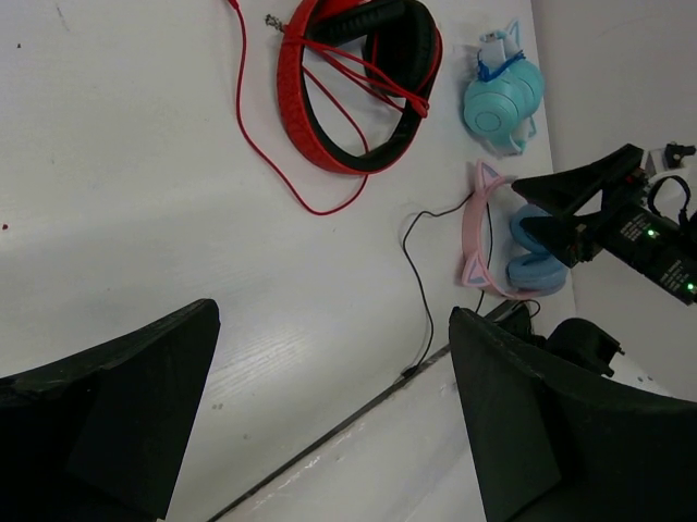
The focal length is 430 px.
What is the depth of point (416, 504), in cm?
50.8
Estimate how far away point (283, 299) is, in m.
0.387
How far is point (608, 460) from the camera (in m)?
0.061
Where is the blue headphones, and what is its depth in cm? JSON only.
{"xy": [506, 91], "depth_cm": 52.4}
